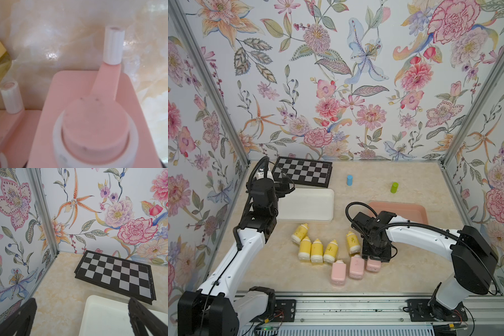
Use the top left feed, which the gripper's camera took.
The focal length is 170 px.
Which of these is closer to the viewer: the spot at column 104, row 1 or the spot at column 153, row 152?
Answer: The spot at column 153, row 152
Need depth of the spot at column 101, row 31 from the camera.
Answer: 10.8 centimetres
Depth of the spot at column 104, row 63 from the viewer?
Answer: 10.4 centimetres
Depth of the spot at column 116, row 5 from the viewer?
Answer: 9.8 centimetres
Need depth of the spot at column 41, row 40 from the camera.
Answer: 11.3 centimetres
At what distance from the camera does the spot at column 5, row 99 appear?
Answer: 11.6 centimetres
